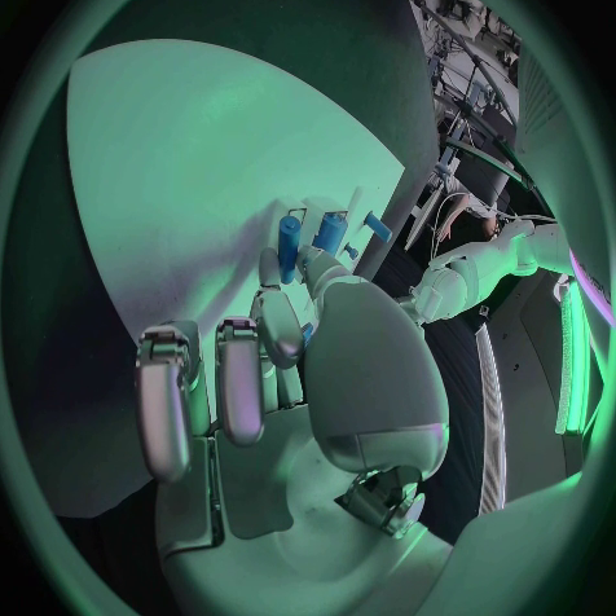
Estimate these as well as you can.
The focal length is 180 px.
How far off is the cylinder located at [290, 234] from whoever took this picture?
Approx. 4.3 in.
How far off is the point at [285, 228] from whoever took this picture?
Approx. 4.3 in.
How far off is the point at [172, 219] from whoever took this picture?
Approx. 2.7 in.
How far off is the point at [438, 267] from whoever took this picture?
Approx. 12.3 in.
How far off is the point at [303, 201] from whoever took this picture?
Approx. 5.2 in.
